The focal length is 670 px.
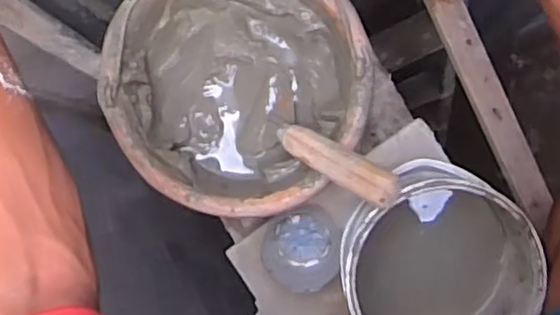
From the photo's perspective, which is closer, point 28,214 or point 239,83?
point 28,214

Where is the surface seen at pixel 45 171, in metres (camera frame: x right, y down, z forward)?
(-0.147, 0.008, 0.441)

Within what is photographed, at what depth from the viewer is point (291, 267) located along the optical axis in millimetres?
818

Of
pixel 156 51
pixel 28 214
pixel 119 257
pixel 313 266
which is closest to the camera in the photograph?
pixel 28 214

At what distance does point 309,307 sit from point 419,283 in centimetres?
14.2

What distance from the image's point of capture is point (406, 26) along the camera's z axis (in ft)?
4.215

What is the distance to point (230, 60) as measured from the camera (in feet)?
2.367

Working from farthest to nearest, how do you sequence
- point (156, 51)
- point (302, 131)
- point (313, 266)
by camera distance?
point (313, 266)
point (156, 51)
point (302, 131)

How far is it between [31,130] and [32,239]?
2.92 inches

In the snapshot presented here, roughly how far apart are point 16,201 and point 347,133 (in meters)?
0.328

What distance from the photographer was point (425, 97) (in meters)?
1.694

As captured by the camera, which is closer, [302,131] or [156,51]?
[302,131]

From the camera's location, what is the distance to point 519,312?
656 mm

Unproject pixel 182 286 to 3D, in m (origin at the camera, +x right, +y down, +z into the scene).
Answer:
(-0.229, 0.303, 1.629)

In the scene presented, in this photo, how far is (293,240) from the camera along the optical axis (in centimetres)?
82.5

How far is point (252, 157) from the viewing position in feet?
2.352

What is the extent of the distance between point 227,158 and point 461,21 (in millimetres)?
349

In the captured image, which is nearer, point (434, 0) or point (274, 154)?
point (274, 154)

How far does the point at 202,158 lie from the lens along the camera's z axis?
73.2 centimetres

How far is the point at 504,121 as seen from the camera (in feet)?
2.772

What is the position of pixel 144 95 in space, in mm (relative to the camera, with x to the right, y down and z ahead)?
(-137, -64, 698)

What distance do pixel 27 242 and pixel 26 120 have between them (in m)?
0.083

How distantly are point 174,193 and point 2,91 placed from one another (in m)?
0.251
